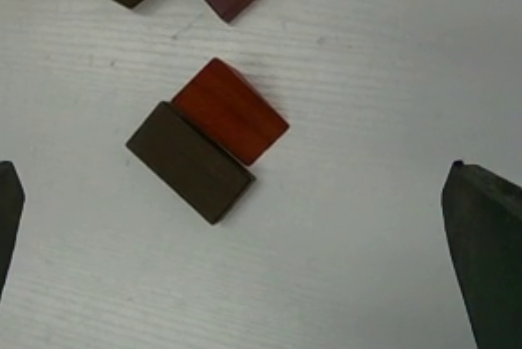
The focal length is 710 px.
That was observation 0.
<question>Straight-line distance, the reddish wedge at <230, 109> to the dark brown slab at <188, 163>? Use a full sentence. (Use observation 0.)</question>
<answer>The 3D distance between the reddish wedge at <230, 109> and the dark brown slab at <188, 163> comes to 1.3 inches.</answer>
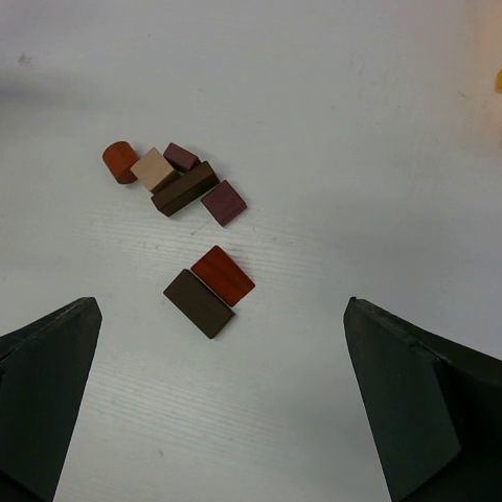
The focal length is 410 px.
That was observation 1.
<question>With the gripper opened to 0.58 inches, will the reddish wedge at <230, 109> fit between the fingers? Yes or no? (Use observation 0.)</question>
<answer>no</answer>
